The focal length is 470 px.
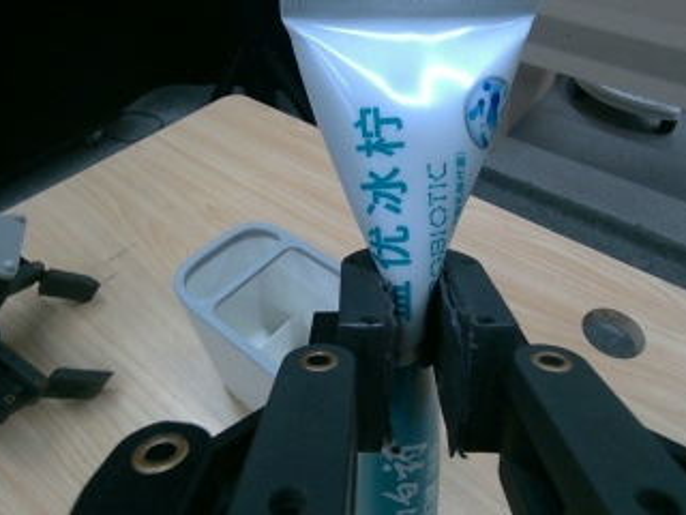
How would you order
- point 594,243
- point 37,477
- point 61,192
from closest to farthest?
point 37,477
point 61,192
point 594,243

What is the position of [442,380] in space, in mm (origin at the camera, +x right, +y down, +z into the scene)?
(19, 24, 89)

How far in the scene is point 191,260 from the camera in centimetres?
28.8

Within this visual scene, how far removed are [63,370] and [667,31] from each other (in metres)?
1.345

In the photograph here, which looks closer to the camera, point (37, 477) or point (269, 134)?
point (37, 477)

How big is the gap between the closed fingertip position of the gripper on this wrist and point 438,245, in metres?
0.027

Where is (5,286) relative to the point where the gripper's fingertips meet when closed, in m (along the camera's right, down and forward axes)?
(-0.235, 0.013, 0.203)

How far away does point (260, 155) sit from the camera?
0.551 metres

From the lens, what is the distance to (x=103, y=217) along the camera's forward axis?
0.485m

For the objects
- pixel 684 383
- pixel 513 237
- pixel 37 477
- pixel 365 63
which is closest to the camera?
pixel 365 63

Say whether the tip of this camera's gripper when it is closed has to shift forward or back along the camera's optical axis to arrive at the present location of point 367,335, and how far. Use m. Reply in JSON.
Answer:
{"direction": "back", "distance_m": 0.036}

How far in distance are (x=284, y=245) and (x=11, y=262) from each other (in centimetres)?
16.1

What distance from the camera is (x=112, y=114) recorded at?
1.558 metres

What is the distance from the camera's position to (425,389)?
100 millimetres

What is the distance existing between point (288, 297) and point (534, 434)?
0.273 metres

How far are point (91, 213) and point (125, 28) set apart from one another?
122.4 centimetres

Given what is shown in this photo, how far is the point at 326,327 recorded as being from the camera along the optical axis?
0.088 meters

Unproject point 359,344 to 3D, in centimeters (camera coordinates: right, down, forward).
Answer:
(0.3, 1.4, 7.6)

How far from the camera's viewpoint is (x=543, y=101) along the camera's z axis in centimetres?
176.4

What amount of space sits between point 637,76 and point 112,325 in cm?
130.6

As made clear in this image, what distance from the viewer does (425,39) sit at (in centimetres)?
7.0

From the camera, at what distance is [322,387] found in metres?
0.065

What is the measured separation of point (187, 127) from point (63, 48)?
103.7 cm

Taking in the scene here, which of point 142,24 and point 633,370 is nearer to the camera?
point 633,370

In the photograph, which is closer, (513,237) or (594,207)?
(513,237)

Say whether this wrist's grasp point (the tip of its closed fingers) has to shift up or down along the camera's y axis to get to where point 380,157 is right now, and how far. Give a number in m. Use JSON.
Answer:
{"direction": "up", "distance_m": 0.023}

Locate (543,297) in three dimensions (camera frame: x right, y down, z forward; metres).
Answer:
(0.176, 0.035, 0.400)
